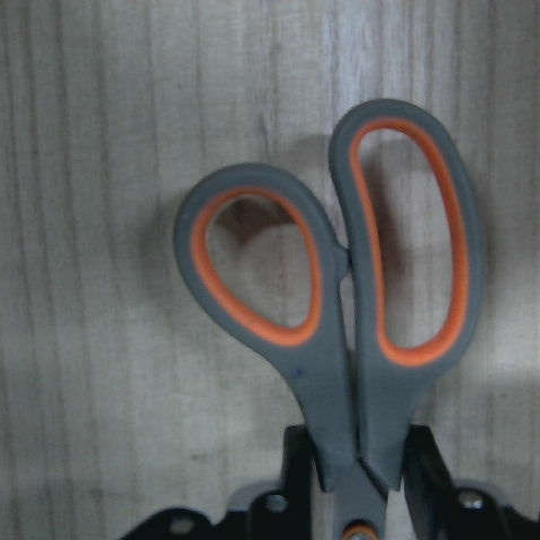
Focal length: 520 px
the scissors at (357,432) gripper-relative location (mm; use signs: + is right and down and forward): -1, -15, -13
